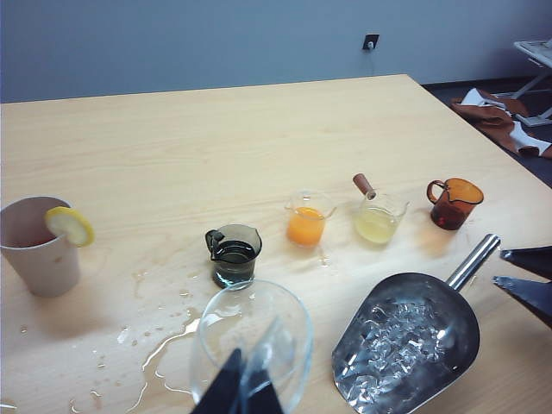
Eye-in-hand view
Question: Please tell me whether pixel (238, 66) or the lemon slice located at (73, 226) is farther from the camera.
Answer: Pixel (238, 66)

Question: how far away is pixel (212, 51) from the camera in this shot
Report lengths in inches. Roughly is fine. Spell it out.
Answer: Seventy-three inches

Question: Find the depth of pixel (183, 380). Report lengths in inches. Roughly is fine. Spell it out.
Answer: Fifteen inches

Question: Is pixel (253, 51) nearer the camera than pixel (259, 183) is? (Y/N)
Answer: N

Question: From this vantage point, how far off is pixel (351, 329)? Report lengths in inches. Roughly is fine. Spell it out.
Answer: Seventeen inches

